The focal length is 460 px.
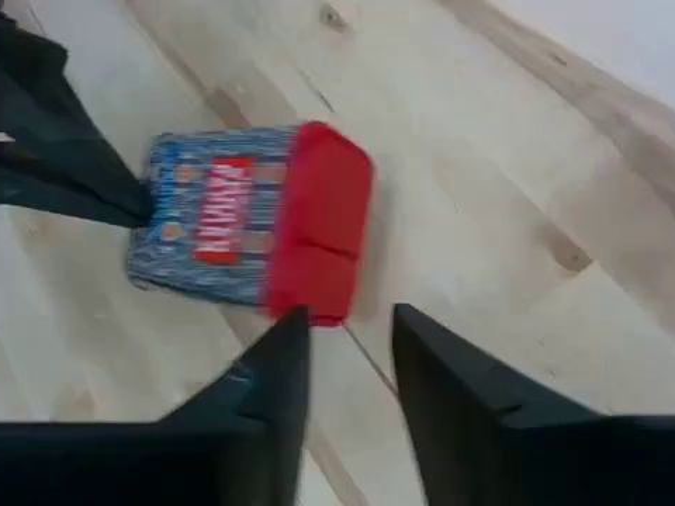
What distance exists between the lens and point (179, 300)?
8.72 inches

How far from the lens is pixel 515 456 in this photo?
0.054 meters

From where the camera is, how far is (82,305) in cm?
24.3

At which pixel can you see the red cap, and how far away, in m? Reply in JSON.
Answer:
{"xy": [322, 219], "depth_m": 0.158}

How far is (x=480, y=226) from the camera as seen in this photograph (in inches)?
7.04

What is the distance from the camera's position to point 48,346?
247 mm

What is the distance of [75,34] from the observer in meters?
0.279

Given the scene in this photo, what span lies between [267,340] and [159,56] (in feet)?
0.745

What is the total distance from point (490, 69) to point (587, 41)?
0.116 ft

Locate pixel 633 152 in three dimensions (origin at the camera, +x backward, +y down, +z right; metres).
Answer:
(-0.165, -0.036, 0.105)

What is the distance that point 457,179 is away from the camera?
18.5cm

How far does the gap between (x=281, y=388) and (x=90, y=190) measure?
14.4 centimetres

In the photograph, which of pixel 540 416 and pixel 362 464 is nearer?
pixel 540 416

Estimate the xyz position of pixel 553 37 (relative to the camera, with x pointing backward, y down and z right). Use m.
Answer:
(-0.180, -0.084, 0.084)

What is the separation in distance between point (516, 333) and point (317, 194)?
0.291 feet

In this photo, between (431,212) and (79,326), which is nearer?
(431,212)

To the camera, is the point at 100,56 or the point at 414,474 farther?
the point at 100,56

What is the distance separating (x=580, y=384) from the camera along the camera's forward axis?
0.160 m
